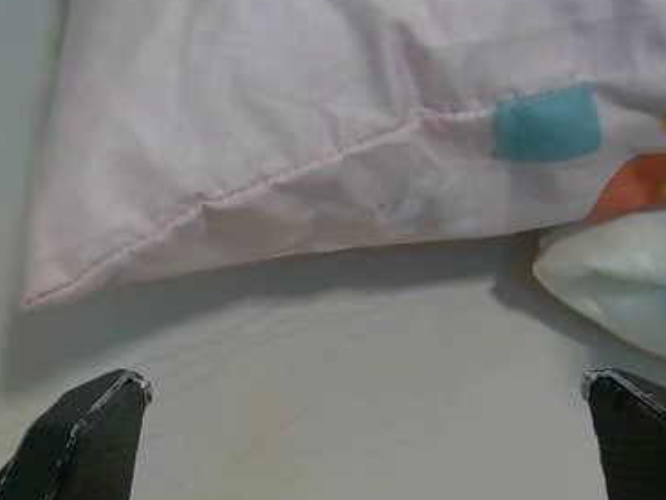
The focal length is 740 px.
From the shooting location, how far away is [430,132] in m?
0.242

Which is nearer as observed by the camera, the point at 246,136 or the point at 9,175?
the point at 246,136

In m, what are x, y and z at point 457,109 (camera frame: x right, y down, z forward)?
(0.040, -0.045, 0.240)

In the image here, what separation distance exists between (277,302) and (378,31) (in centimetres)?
13.9

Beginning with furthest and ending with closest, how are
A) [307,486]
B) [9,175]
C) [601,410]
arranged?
[9,175] → [307,486] → [601,410]

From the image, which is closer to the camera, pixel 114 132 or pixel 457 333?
pixel 114 132

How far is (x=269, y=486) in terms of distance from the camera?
0.938 ft

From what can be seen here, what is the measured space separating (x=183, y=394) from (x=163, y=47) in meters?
0.148

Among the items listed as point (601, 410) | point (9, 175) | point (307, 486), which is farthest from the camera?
point (9, 175)

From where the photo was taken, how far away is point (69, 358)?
1.060 ft

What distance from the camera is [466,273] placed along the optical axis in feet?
1.086

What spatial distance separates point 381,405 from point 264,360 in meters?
0.054

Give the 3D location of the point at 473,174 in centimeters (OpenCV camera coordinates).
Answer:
(4.8, -2.6, 25.5)

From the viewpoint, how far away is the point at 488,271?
331mm

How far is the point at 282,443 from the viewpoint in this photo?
0.968 feet

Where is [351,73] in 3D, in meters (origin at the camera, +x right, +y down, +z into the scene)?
(0.005, -0.054, 0.230)

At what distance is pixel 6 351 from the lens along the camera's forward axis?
12.97 inches

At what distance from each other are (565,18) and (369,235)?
0.309 feet

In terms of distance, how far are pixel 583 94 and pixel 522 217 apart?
0.160 ft

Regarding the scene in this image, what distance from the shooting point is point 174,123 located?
0.220m

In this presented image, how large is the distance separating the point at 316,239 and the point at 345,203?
20 millimetres

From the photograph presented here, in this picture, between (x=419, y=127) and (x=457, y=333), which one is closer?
(x=419, y=127)

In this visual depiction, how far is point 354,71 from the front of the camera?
0.757ft
